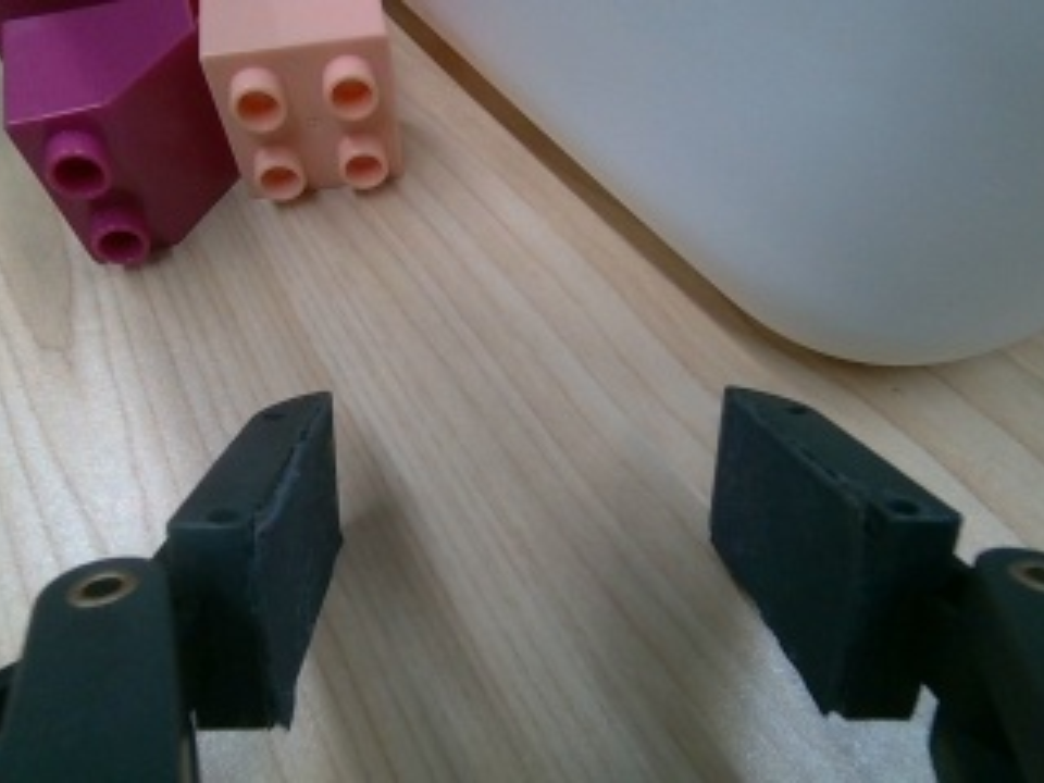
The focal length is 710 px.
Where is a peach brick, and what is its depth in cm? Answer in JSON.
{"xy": [305, 86], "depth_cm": 12.3}
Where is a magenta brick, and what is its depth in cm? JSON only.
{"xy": [112, 122], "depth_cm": 11.3}
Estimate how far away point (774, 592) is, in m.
0.079
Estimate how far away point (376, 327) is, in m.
0.127
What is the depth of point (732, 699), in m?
0.096
